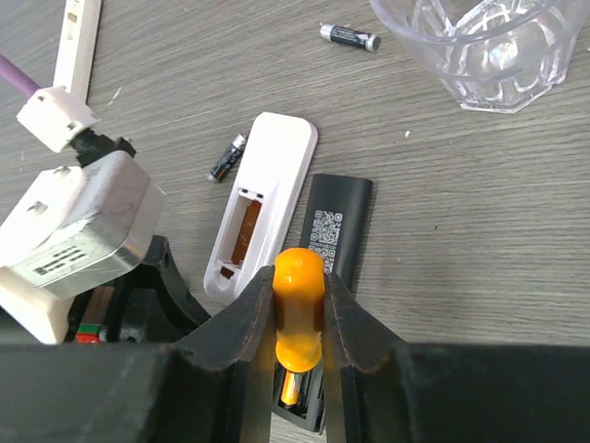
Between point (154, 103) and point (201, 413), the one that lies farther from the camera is point (154, 103).
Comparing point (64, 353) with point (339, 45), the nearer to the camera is point (64, 353).
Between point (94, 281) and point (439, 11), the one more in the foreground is point (94, 281).
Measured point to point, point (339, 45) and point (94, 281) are 21.3 cm apart.
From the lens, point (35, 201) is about 13.2 cm away.
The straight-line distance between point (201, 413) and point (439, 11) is 21.8 cm.
